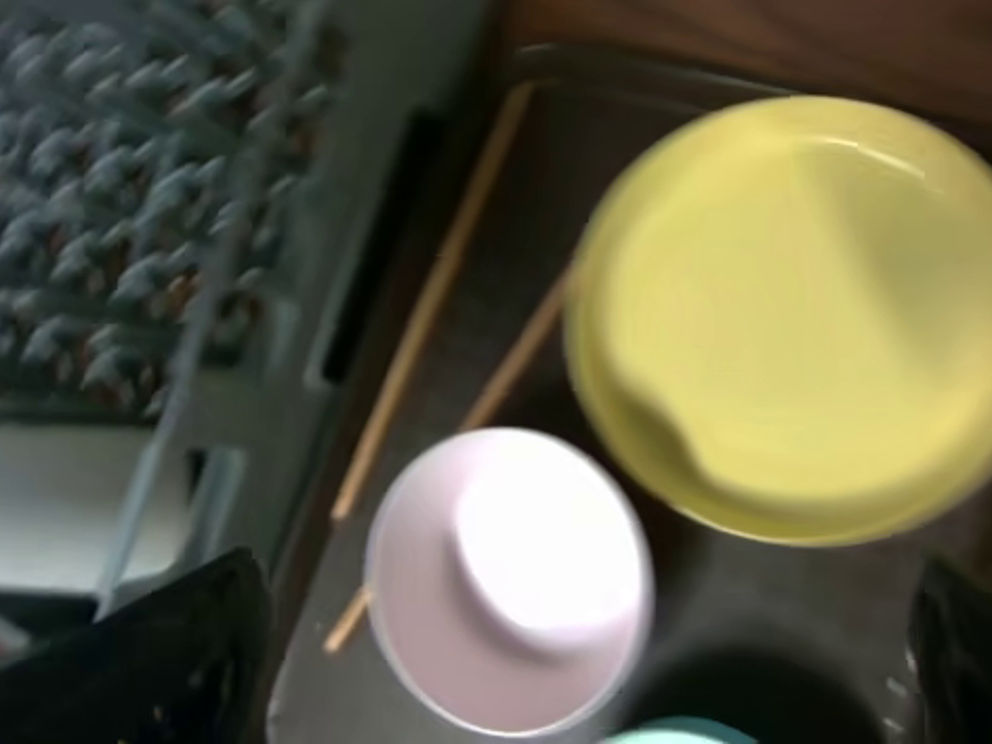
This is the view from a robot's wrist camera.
> In gripper-forward terms, how far away is the glossy yellow plate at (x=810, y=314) from the tips?
20.7cm
> Need to know: does aligning with the glossy yellow plate require a leftward move of the jaws? Write 1 for yes and 0 for no.
0
